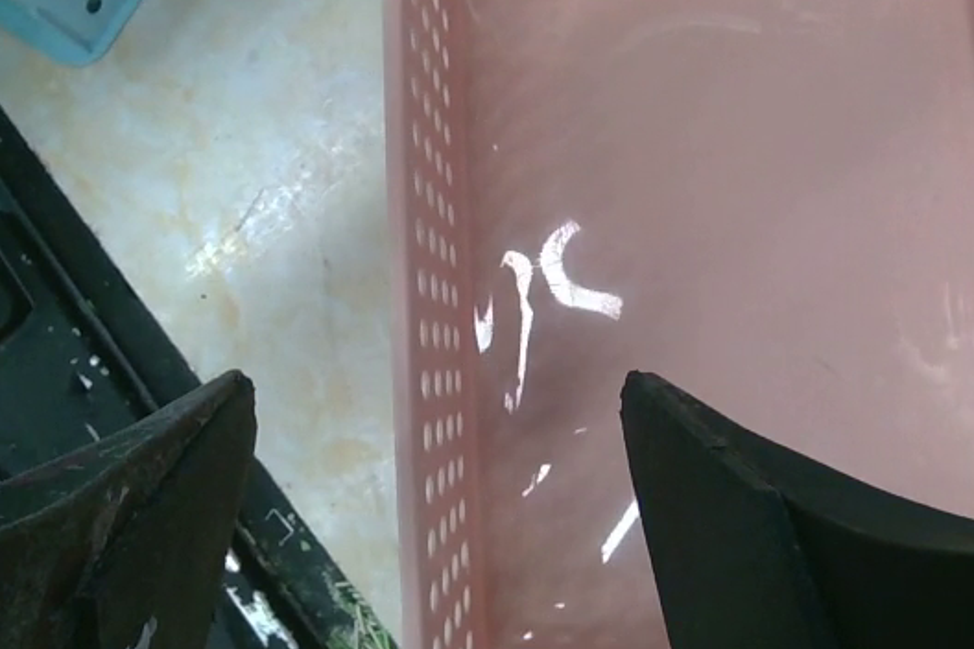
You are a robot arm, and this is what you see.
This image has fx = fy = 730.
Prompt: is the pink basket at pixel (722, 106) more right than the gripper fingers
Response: Yes

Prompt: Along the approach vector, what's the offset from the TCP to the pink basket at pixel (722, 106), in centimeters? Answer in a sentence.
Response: Depth-wise, along the approach, the pink basket at pixel (722, 106) lies in front of the fingers by 14.7 cm.

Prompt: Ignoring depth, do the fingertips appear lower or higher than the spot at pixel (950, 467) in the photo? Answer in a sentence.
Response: In the photo, the fingertips appear higher than the spot at pixel (950, 467).

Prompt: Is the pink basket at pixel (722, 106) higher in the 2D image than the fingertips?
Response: Yes.

